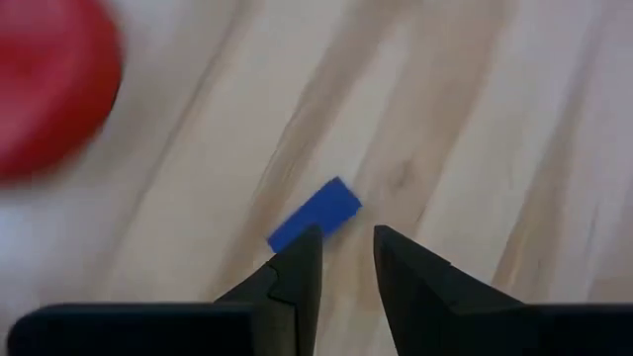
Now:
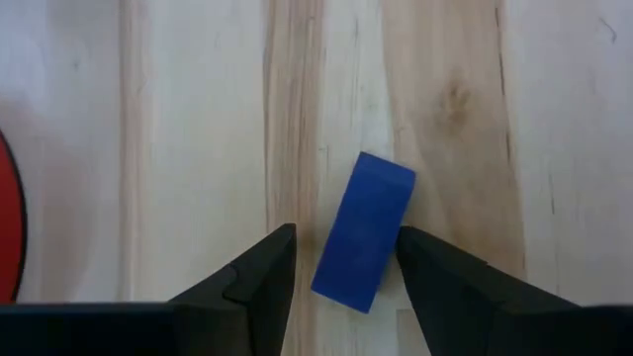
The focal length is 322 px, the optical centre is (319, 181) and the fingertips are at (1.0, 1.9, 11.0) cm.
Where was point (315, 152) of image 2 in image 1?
[306, 163]
